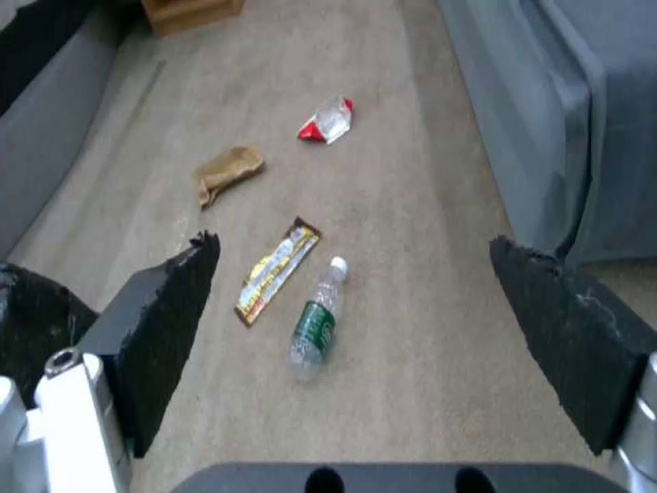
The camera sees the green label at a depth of 21in.
